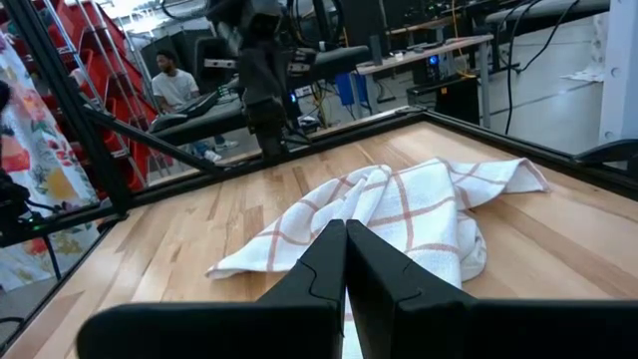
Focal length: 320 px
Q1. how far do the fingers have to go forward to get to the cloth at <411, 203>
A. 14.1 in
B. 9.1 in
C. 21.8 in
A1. B. 9.1 in

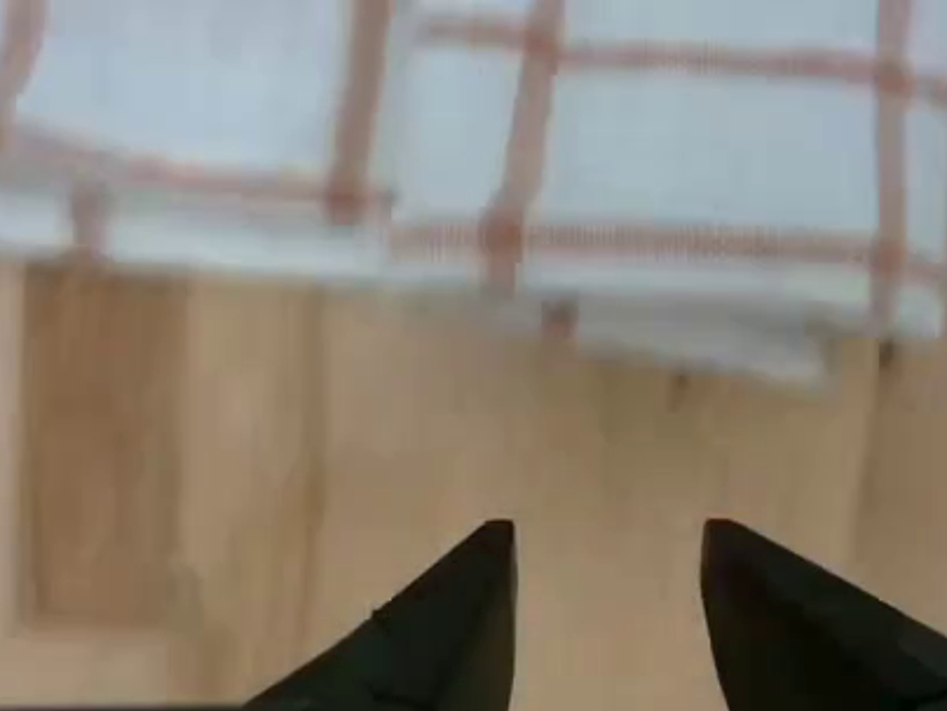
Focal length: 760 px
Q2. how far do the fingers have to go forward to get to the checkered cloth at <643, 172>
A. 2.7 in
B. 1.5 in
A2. A. 2.7 in

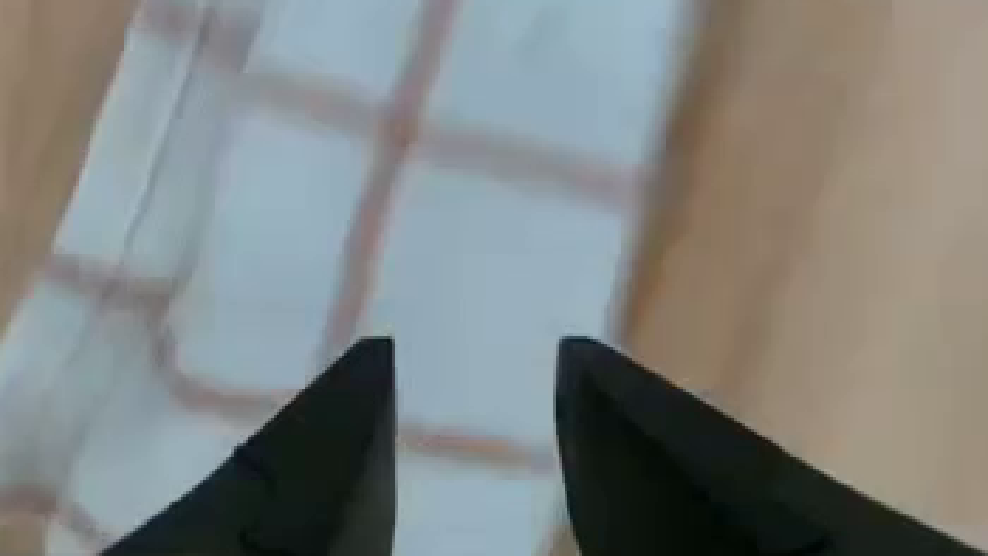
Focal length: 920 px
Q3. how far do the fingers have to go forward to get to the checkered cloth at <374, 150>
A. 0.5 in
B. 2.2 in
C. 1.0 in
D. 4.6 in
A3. D. 4.6 in

